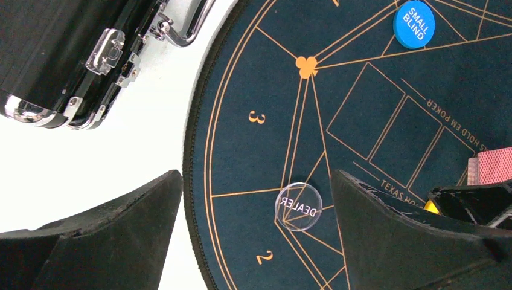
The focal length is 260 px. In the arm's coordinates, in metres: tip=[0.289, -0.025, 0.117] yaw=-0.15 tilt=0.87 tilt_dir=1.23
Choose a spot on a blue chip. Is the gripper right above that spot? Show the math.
Blue chip: pixel (415, 21)
Going straight down, the gripper lands at: (230, 159)
Error right in the picture ≈ 0.201 m
Error up in the picture ≈ 0.149 m
Picture right, in the arm's axes = (cos(yaw), sin(yaw)) = (cos(-0.15), sin(-0.15)) = (0.989, -0.149)
Picture up, in the arm's axes = (-sin(yaw), cos(yaw)) = (0.149, 0.989)
Move = error right × picture right + error up × picture up = 0.201 × (0.989, -0.149) + 0.149 × (0.149, 0.989) = (0.221, 0.117) m
New position = tip + move = (0.289, -0.025) + (0.221, 0.117) = (0.510, 0.092) m
Length of the move = √(0.221² + 0.117²) = 0.250 m
Lined up (within 0.02 m)? 0.250 ≥ 0.02, so no
